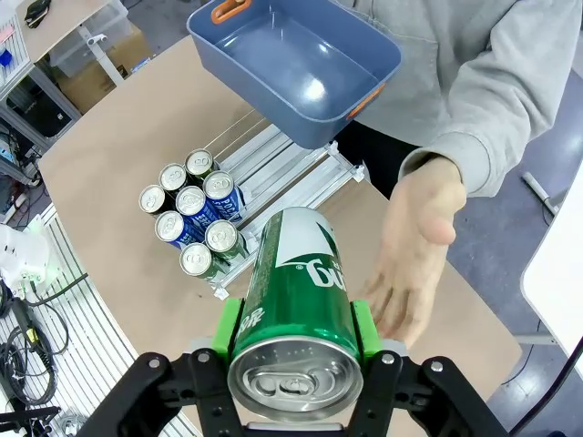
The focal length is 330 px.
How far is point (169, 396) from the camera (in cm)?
9.5
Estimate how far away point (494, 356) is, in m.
0.550
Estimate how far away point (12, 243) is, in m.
0.644
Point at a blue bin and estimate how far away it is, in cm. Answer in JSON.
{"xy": [306, 63], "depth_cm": 45.6}
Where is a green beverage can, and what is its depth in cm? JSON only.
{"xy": [294, 370], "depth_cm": 10.3}
